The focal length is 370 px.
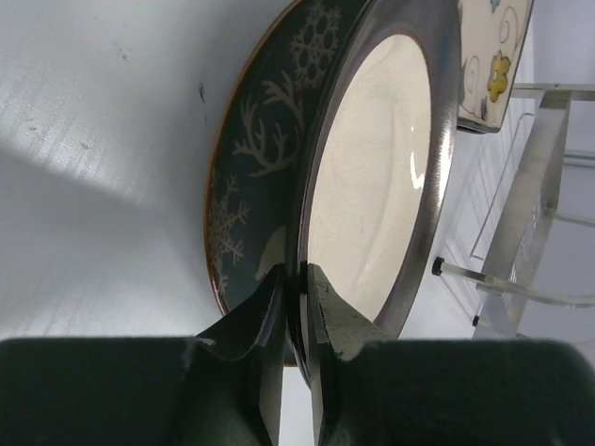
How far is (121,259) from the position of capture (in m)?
0.139

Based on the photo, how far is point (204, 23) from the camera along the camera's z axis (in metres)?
0.142

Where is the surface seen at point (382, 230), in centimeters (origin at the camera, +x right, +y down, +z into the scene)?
(6.1, 0.6, 26.5)

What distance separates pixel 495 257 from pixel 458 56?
0.262 m

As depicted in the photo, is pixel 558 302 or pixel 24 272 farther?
pixel 558 302

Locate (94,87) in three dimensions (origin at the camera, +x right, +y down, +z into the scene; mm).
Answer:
(-65, -43, 119)

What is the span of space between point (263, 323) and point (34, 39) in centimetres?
10.2

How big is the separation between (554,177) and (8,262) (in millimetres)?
744

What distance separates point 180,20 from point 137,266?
9.4 centimetres

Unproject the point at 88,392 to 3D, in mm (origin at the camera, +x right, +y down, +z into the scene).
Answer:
(-18, 14, 31)

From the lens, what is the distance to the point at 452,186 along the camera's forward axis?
426mm

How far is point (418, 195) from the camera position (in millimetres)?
281

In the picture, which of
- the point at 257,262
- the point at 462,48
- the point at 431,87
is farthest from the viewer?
the point at 462,48

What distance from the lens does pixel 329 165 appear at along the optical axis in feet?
0.637

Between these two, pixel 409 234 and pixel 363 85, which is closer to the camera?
pixel 363 85

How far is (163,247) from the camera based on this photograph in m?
0.152

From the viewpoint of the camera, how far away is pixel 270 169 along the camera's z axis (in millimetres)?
172

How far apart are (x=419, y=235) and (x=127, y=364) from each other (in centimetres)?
28.4

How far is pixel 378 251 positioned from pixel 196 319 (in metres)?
0.142

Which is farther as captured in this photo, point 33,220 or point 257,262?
point 257,262

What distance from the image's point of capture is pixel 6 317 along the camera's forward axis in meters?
0.115

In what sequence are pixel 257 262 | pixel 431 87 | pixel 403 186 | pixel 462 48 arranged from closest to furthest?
pixel 257 262, pixel 431 87, pixel 403 186, pixel 462 48

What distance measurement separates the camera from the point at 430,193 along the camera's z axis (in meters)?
0.287
